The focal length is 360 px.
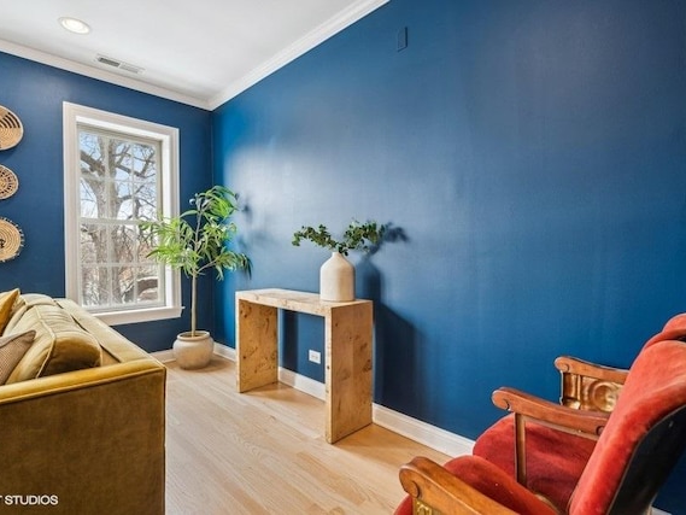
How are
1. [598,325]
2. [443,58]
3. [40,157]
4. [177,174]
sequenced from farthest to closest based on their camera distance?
[177,174]
[40,157]
[443,58]
[598,325]

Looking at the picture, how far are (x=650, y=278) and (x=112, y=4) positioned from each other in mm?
3330

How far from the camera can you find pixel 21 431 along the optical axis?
1.02 meters

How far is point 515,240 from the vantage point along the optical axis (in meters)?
1.76

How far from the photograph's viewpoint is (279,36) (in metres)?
2.75

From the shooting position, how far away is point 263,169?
3.25 metres

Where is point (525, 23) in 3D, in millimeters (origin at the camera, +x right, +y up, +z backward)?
(859, 1104, -1711)

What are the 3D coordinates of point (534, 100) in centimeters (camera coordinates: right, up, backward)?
(89, 73, -169)

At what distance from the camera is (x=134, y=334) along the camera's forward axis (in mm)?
3461

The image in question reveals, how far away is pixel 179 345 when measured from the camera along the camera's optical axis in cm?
332

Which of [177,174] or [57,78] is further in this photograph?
[177,174]

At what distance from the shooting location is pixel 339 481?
1743 mm

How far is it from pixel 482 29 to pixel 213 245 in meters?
2.89

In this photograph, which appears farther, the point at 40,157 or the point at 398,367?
the point at 40,157

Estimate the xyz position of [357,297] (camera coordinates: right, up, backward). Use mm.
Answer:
(98, -273, -2472)

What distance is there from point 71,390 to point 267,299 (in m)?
1.51

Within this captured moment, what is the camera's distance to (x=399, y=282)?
87.5 inches

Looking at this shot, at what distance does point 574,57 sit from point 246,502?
7.95ft

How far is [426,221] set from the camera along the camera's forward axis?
2084 millimetres

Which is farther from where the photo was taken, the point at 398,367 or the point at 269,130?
the point at 269,130

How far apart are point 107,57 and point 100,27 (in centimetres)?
46

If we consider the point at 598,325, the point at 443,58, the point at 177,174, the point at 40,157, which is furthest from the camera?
the point at 177,174

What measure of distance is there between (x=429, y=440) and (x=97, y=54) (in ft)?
12.4
